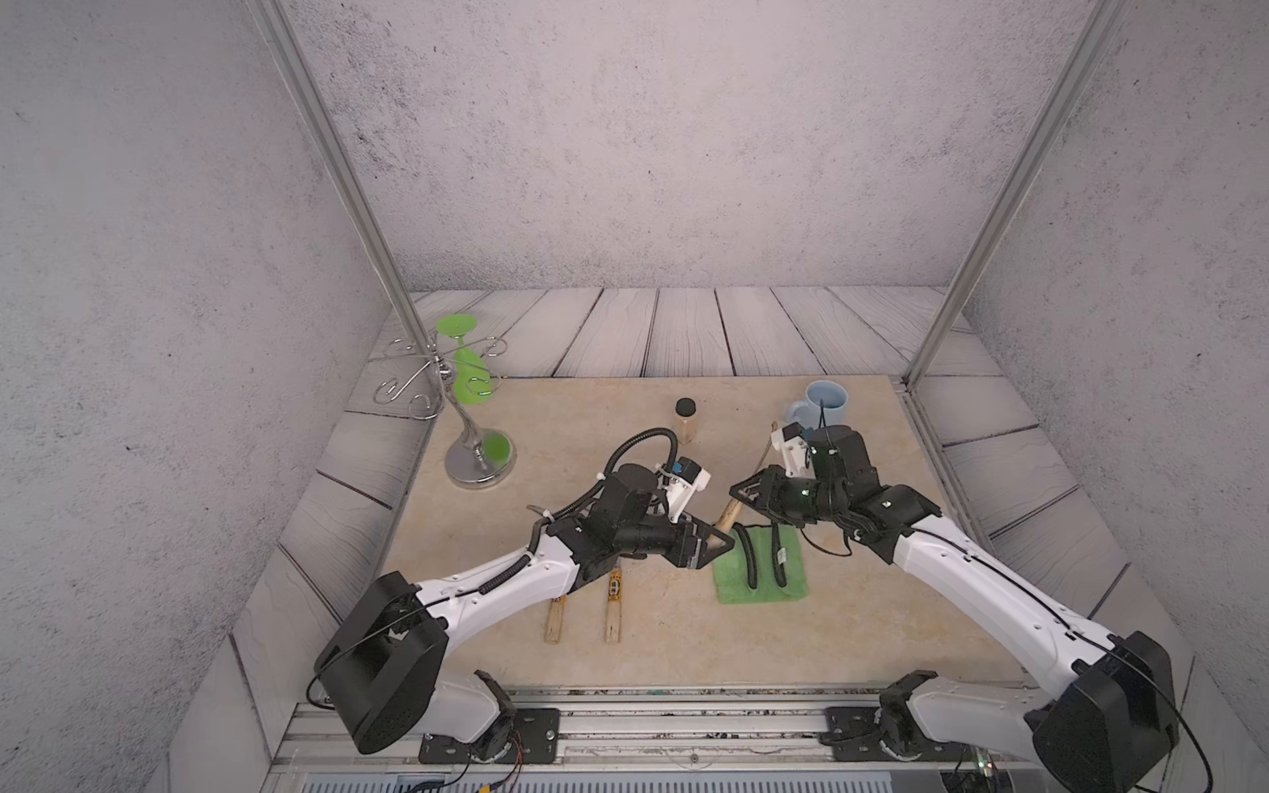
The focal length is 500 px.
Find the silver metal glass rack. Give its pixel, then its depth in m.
(476, 457), 1.070 m
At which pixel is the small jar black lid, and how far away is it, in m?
(685, 406), 1.055 m
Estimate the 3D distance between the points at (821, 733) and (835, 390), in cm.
66.3
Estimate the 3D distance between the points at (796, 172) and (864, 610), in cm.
78.9
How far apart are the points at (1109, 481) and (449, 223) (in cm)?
119.3
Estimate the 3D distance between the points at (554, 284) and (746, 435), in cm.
54.1
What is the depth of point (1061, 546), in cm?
82.9
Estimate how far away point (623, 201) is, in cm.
94.0
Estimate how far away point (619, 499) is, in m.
0.620
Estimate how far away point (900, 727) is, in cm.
64.8
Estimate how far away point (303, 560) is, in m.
0.780
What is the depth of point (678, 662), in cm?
82.4
